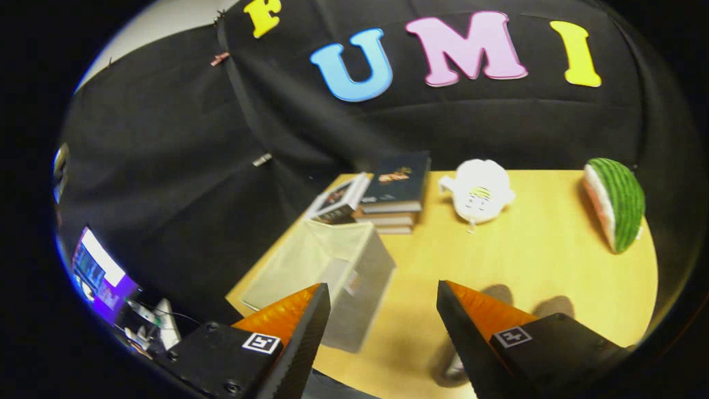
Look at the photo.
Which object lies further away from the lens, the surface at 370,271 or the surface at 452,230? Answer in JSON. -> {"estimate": "surface at 452,230"}
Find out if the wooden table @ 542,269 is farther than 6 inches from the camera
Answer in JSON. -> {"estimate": true}
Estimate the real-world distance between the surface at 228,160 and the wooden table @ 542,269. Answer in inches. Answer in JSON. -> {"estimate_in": 53.3}
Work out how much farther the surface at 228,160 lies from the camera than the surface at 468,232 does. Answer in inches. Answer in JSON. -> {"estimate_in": 22.3}
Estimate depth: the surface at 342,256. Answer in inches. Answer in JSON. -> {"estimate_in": 22.3}
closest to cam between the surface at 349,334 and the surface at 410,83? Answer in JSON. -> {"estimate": "surface at 349,334"}
